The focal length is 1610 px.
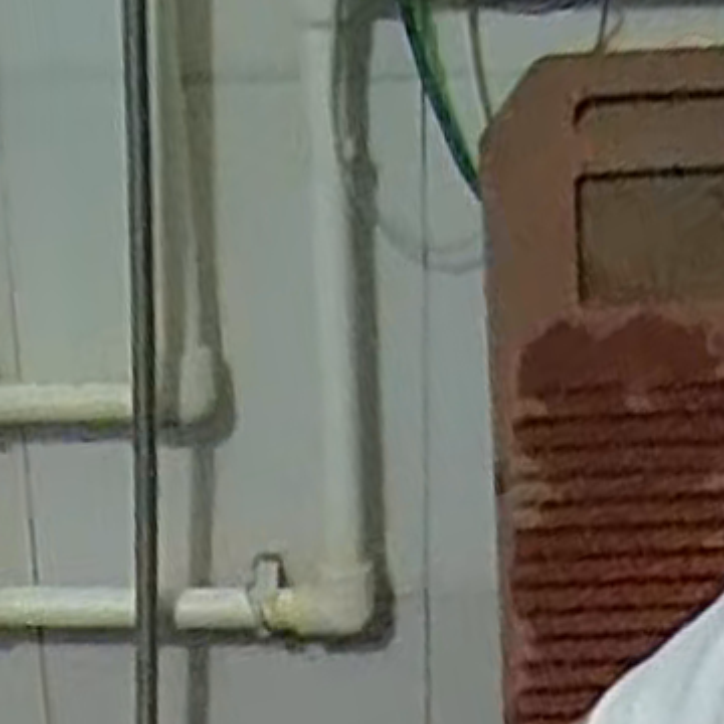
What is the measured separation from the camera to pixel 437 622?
1047 mm

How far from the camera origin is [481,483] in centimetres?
103.5

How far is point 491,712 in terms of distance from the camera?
1.081m

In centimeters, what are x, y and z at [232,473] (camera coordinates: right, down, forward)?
(-8.2, 7.0, 101.6)

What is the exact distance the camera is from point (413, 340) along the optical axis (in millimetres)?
981

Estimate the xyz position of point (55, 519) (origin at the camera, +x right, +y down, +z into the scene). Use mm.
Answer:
(-194, 100, 1018)

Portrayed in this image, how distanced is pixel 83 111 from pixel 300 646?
36.3cm

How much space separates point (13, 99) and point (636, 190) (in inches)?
14.75

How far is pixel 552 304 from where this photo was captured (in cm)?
89.9

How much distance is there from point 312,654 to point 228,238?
0.884 feet

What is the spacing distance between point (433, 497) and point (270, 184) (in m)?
0.227

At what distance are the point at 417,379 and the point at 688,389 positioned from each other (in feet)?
0.567

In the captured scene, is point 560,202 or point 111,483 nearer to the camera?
point 560,202

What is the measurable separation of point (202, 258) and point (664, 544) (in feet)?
1.037

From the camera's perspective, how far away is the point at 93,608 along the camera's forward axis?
1.004m

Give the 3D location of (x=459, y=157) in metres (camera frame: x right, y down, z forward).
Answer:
(0.057, -0.120, 0.950)

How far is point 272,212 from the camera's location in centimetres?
94.7

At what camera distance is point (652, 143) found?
0.897 m

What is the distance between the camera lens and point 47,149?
1021mm

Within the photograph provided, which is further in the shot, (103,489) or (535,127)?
(103,489)
